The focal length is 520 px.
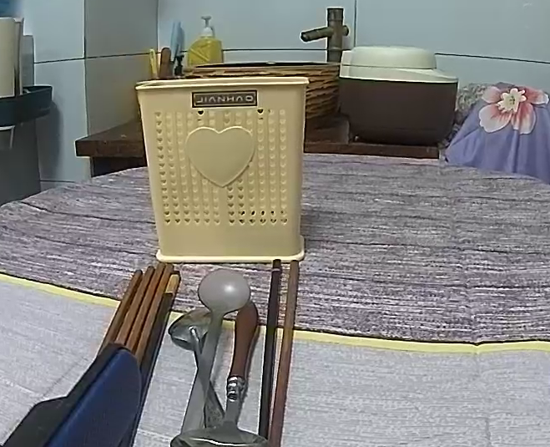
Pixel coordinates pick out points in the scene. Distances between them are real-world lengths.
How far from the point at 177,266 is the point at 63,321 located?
0.122 metres

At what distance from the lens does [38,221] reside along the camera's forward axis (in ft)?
1.848

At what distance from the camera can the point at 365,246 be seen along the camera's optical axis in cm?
47.4

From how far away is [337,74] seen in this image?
1087 millimetres

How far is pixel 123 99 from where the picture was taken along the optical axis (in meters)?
1.307

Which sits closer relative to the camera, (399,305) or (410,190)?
(399,305)

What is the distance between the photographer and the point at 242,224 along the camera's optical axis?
440mm

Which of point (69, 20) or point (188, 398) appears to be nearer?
point (188, 398)

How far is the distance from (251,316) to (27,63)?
107.9 centimetres

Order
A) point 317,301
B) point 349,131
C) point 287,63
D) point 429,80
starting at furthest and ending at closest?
point 287,63 > point 349,131 > point 429,80 > point 317,301

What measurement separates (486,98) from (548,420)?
0.844 m

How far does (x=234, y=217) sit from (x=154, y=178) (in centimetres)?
7.6

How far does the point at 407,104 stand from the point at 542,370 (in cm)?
71.4

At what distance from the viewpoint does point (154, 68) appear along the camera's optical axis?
1.423 meters

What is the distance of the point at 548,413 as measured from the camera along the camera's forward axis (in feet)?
0.767

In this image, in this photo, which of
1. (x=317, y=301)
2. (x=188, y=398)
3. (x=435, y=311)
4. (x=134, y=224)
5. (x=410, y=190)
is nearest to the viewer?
(x=188, y=398)

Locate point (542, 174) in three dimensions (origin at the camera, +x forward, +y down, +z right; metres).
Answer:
(0.854, -0.089, 0.492)

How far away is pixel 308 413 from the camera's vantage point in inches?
10.28

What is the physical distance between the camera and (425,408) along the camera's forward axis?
10.02 inches

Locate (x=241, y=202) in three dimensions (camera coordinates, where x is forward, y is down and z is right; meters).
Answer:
(0.433, -0.017, -0.028)

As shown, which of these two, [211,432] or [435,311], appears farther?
[435,311]

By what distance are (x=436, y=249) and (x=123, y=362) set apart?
15.72 inches

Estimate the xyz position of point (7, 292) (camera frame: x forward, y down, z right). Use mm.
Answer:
(394, 60, -230)
